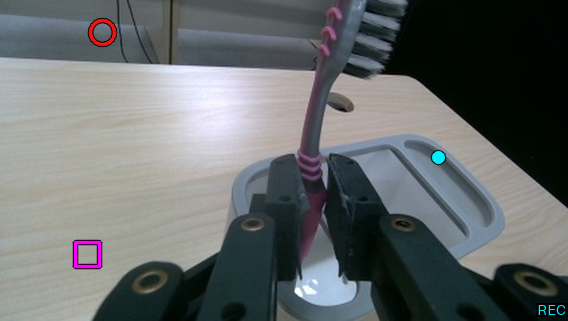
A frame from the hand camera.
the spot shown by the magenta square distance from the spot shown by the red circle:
1431 mm
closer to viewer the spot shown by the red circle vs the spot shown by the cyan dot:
The spot shown by the cyan dot
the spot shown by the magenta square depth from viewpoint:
192 mm
